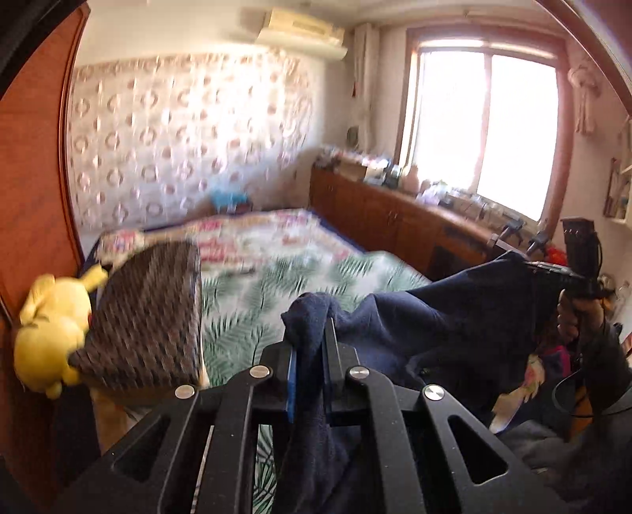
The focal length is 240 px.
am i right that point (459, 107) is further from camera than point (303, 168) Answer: No
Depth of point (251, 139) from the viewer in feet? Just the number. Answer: 6.3
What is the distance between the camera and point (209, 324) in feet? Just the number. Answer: 1.3
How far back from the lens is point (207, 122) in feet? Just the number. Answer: 5.4
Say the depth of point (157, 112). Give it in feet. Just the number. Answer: 4.4
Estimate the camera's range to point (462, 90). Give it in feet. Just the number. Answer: 4.2
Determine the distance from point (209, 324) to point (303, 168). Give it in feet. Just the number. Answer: 7.2
